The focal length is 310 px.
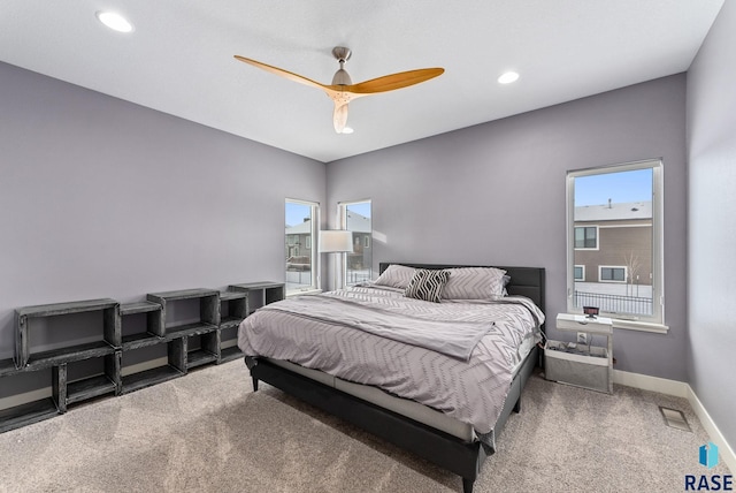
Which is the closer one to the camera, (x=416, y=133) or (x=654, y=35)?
(x=654, y=35)

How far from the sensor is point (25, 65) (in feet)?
8.07

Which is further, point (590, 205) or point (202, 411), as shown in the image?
point (590, 205)

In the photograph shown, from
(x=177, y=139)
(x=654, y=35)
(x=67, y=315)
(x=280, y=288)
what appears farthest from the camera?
(x=280, y=288)

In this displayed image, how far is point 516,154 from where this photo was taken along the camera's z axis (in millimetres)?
3461

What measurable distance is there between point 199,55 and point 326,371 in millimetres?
2561

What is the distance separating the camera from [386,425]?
6.04ft

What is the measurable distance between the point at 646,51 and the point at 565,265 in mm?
1877

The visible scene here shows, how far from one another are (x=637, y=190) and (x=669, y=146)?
0.42 m

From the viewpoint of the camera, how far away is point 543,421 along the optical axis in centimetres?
225

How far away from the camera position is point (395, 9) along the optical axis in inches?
74.7

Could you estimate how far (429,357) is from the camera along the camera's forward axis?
5.60 ft

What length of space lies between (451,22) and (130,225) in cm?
339

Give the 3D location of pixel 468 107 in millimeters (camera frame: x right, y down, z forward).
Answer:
(1077, -1483, 3273)

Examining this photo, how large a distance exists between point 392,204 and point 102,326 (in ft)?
11.8

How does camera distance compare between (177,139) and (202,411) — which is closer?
(202,411)

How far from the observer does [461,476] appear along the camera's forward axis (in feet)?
5.16

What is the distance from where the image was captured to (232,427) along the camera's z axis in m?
2.20

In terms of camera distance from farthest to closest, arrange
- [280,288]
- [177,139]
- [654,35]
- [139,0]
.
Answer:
[280,288] → [177,139] → [654,35] → [139,0]

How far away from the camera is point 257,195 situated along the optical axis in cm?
427

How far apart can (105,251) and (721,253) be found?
485 cm

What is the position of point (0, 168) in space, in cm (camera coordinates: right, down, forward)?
(-290, -61, 241)

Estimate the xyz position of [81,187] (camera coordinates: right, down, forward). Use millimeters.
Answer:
(-2634, -544, 2809)
